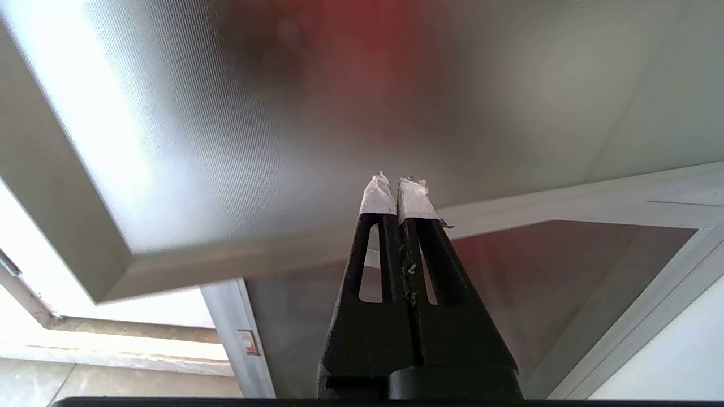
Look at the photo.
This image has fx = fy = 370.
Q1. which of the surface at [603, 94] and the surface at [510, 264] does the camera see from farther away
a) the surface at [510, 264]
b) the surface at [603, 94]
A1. a

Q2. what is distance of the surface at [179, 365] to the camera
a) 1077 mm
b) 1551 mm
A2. a

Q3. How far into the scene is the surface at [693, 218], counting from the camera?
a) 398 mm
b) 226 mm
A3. a

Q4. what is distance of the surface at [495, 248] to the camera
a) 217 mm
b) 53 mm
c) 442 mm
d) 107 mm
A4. c

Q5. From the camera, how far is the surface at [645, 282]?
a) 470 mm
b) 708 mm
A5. a

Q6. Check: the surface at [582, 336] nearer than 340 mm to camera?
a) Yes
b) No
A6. b

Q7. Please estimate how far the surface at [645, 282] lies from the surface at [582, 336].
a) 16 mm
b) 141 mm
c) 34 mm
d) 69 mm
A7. b

